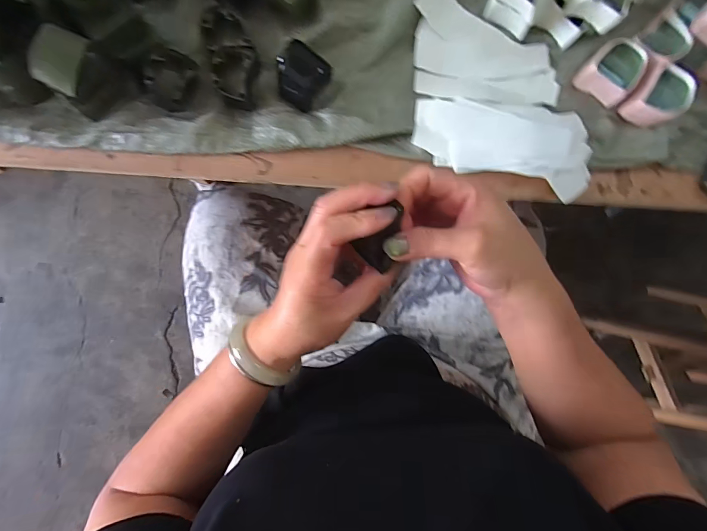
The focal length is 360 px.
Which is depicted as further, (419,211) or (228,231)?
(228,231)

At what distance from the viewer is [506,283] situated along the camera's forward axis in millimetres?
252

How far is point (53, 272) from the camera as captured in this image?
1015mm

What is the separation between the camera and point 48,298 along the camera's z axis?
1010 millimetres

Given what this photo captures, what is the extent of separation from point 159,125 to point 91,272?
0.89 metres

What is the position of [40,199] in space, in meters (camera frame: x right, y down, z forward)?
(-0.867, -0.184, 1.000)

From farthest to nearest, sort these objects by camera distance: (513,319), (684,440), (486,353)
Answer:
(684,440)
(486,353)
(513,319)

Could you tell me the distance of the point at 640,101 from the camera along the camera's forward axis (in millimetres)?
349

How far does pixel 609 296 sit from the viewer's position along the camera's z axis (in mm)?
1100

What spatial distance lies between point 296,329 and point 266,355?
4.0 cm

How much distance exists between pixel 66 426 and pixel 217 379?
1.04 m

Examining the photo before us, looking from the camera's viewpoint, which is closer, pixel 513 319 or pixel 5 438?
pixel 513 319

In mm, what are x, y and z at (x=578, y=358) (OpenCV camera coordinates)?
(181, 74, 290)

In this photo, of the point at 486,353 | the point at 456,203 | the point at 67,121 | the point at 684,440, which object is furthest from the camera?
the point at 684,440

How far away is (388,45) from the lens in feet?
1.18

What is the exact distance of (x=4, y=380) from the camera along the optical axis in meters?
1.00

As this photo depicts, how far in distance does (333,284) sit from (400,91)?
0.22 meters

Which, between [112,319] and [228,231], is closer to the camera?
[228,231]

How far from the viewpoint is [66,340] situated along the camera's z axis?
1011mm

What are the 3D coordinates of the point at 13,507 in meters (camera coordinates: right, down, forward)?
(-0.948, 0.674, 1.006)

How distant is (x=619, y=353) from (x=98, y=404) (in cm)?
143.8

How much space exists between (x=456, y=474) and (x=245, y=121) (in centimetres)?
37.7

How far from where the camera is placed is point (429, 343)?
1.605 feet
